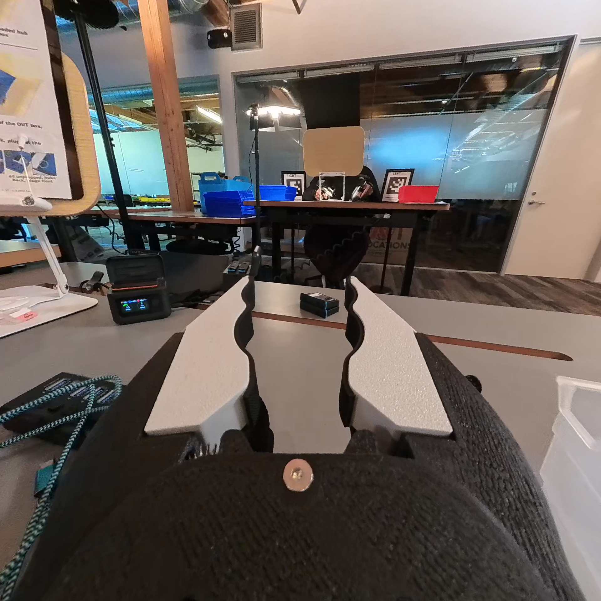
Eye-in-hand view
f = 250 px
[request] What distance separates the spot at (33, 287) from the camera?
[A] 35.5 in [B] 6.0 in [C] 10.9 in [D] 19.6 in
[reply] [D]
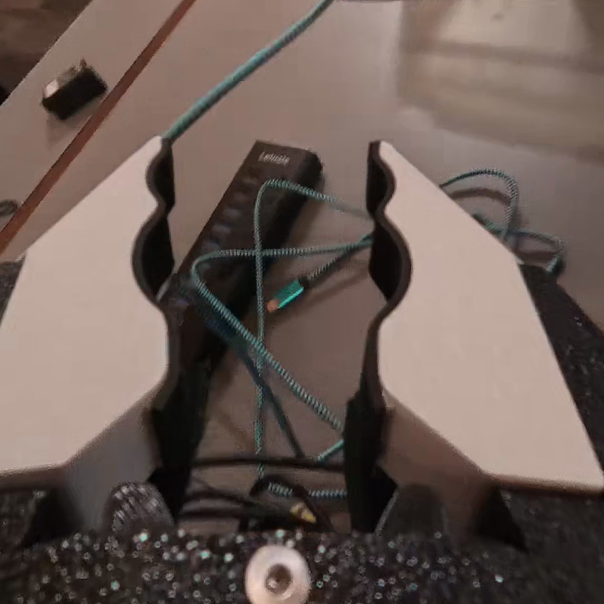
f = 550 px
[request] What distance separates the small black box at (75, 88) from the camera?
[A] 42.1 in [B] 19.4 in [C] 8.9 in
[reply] [B]
